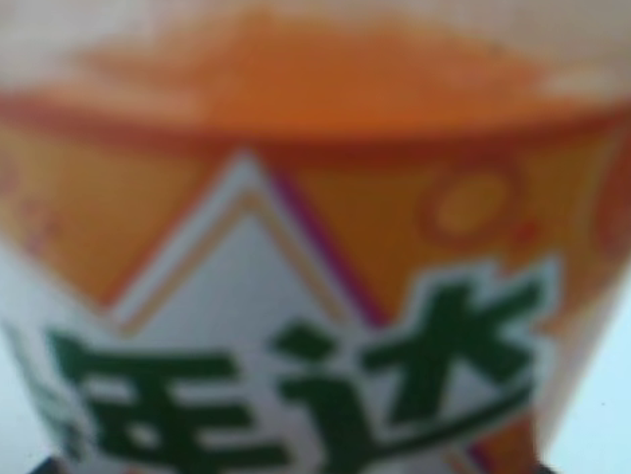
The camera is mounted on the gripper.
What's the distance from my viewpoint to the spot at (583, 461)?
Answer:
19.2 centimeters
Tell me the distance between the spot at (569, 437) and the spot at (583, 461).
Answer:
0.7 centimeters
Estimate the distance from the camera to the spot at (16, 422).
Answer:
18.9 centimeters
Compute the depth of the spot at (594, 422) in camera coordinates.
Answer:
20.2 centimeters
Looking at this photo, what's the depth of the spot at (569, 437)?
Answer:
19.7 centimeters
